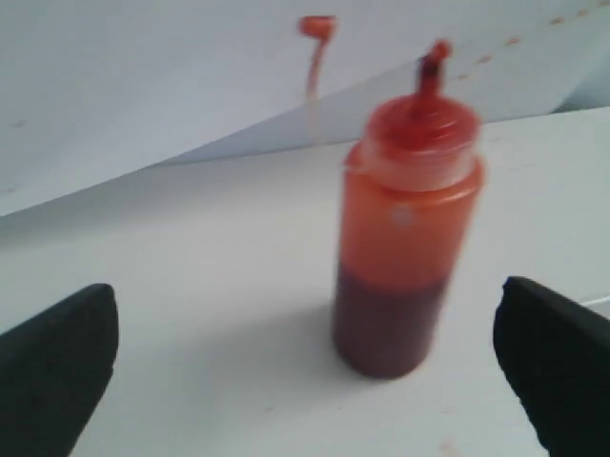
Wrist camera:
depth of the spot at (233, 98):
14.8 inches
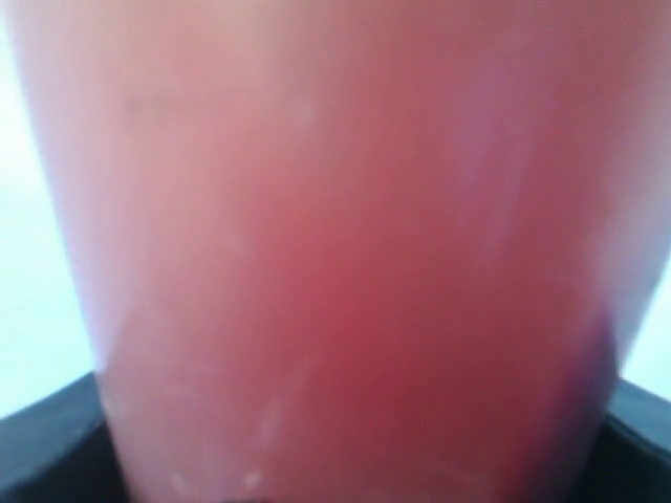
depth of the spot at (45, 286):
12.9 inches
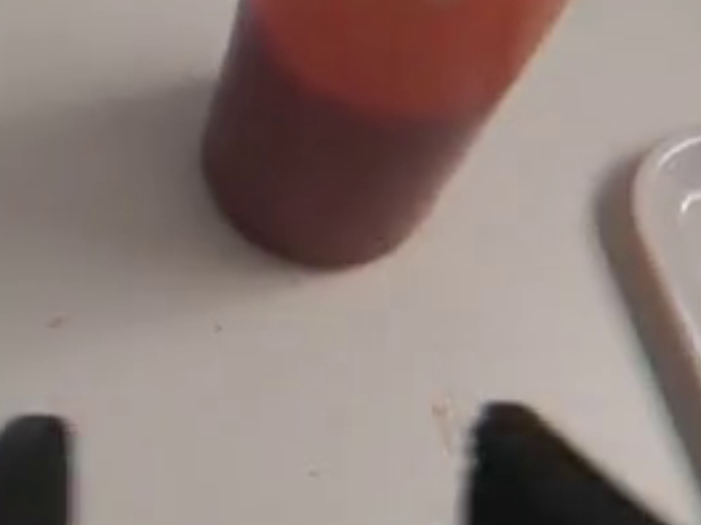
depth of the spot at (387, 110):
11.2 inches
